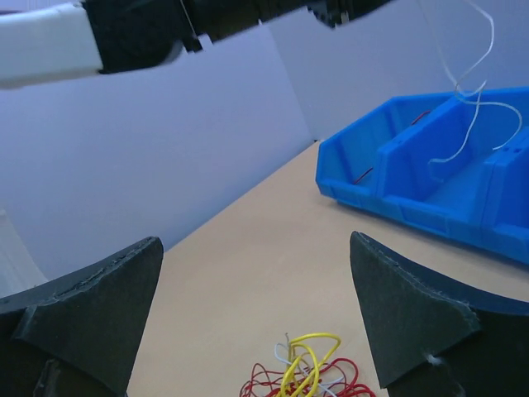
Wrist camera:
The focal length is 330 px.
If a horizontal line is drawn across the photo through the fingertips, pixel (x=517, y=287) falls below it.
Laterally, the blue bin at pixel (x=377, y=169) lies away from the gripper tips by 17 cm right.
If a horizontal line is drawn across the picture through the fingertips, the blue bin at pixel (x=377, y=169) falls above it.
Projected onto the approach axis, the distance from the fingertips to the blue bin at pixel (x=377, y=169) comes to 25 cm.
